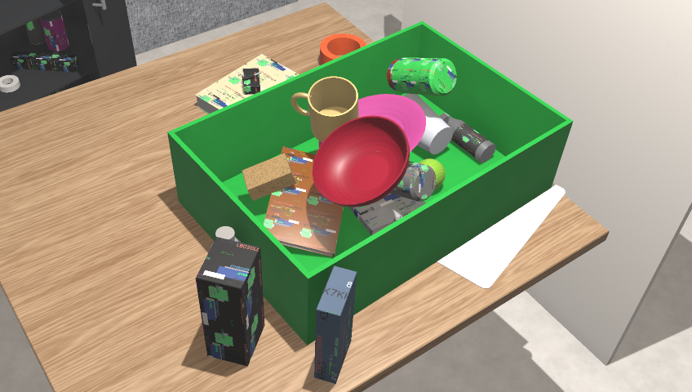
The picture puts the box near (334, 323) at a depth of 1.07 metres.
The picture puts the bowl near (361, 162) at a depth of 1.33 metres.
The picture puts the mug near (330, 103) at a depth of 1.44 metres.
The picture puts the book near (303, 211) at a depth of 1.37 metres.
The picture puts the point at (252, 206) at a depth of 1.43 metres.
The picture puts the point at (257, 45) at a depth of 1.80 metres.
